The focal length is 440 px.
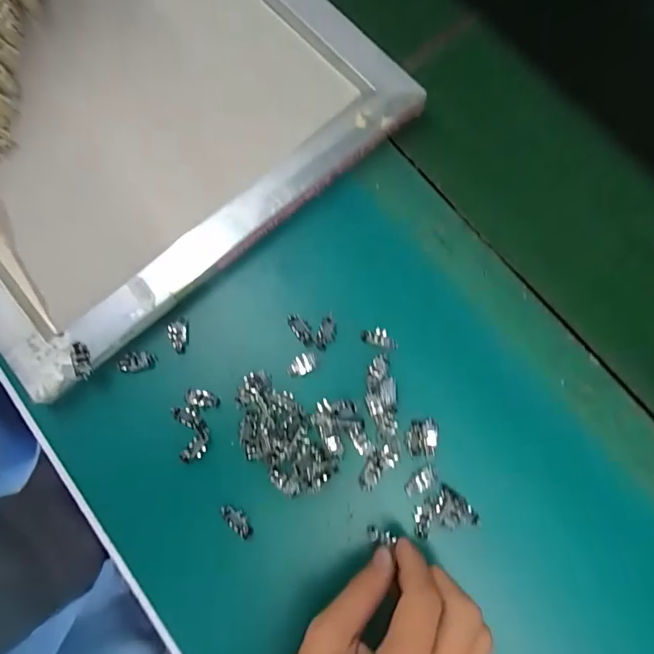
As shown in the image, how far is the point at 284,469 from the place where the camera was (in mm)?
298

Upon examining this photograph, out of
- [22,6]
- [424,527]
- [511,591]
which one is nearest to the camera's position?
[424,527]

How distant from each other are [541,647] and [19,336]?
1.397ft

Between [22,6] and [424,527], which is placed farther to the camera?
[22,6]

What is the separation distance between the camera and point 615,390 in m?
0.315

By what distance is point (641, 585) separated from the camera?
0.301 meters

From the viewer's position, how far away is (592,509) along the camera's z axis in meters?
0.318

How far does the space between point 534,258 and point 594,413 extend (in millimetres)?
160

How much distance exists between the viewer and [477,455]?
0.343 metres

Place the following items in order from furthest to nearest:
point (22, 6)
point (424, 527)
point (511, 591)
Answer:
point (22, 6)
point (511, 591)
point (424, 527)

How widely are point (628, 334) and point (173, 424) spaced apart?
0.450 m

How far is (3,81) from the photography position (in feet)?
1.191

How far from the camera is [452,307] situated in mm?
364

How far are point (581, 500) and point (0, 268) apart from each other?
0.468 m

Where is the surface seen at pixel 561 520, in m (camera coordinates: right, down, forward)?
(0.173, 0.143, 0.323)

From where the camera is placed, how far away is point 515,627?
31.4 cm

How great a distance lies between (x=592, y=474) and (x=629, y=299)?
7.75 inches

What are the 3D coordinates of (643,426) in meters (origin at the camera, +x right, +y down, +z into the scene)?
(0.224, 0.071, 0.310)

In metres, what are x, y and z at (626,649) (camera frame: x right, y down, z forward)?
(0.200, 0.215, 0.291)

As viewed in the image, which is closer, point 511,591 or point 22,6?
point 511,591

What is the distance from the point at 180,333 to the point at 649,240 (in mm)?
409

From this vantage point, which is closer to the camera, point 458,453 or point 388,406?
point 388,406

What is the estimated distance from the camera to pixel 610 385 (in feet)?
1.037
